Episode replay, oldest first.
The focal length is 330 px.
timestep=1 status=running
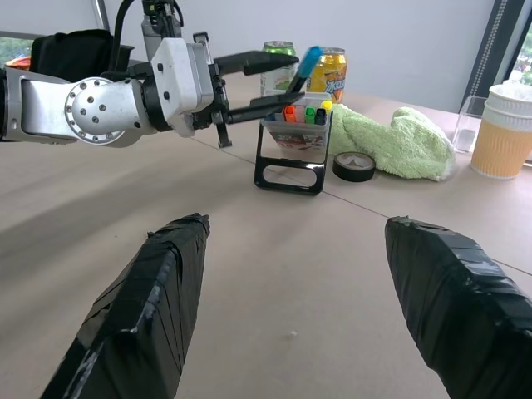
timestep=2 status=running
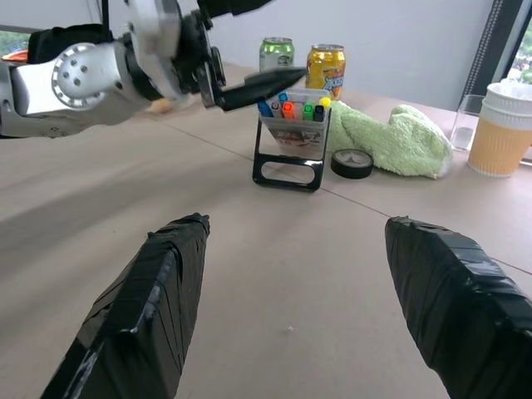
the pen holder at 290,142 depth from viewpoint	386 mm
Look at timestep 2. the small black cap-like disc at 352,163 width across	47 mm
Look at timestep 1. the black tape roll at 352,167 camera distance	369 mm
